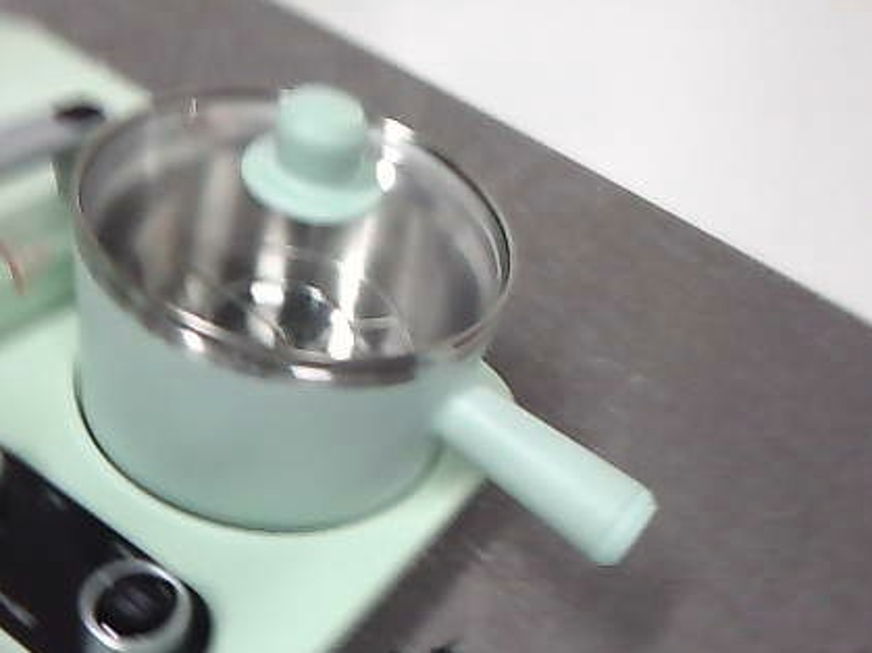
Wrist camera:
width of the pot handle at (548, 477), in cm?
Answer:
about 2.9 cm
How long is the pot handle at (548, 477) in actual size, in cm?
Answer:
about 8.1 cm
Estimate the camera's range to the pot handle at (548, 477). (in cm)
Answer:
about 32.4 cm
